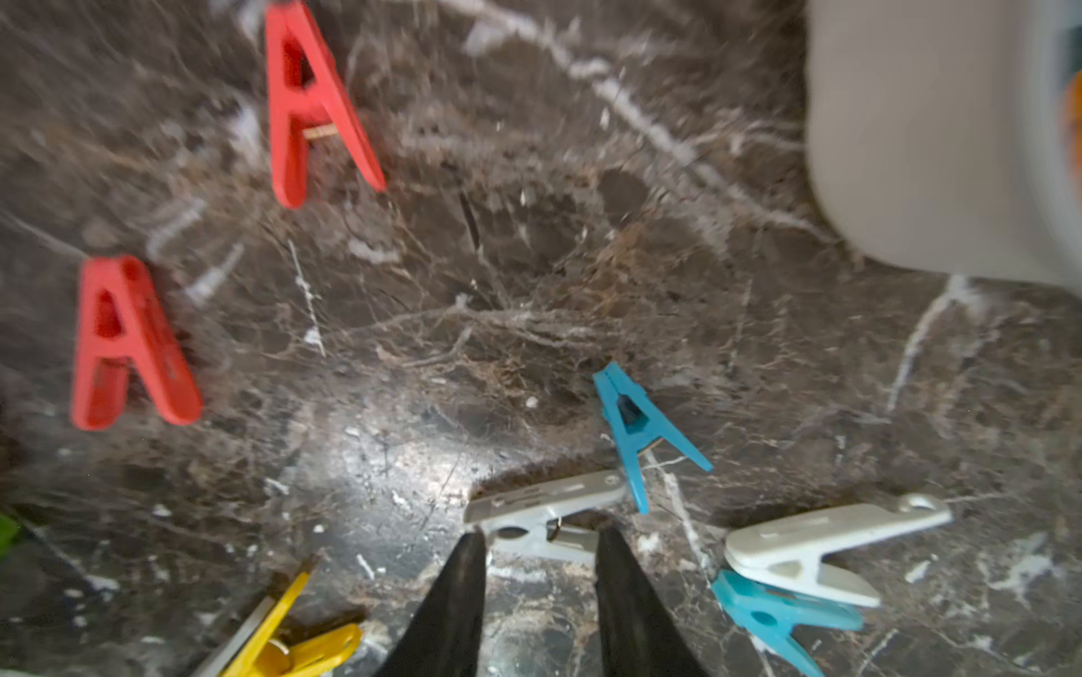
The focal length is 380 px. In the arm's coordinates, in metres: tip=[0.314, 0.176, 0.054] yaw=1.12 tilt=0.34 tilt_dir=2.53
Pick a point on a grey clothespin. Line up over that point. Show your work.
Grey clothespin: at (544, 510)
Going straight down, the gripper lands at: (534, 478)
Gap right in the image ≈ 0.003 m
Gap up in the image ≈ -0.005 m
Image right, in the arm's axes = (cos(yaw), sin(yaw)) = (cos(1.12), sin(1.12)) = (0.436, 0.900)
Image up, in the arm's axes = (-sin(yaw), cos(yaw)) = (-0.900, 0.436)
Move = gap right * image right + gap up * image up = 0.003 * (0.436, 0.900) + (-0.005) * (-0.900, 0.436) = (0.006, 0.001) m
Target = tip + move = (0.314, 0.176) + (0.006, 0.001) = (0.320, 0.177) m
Distance to move = sqrt(0.006^2 + 0.001^2) = 0.006 m
Lined up to begin with (within 0.02 m)? 0.006 < 0.02, so yes
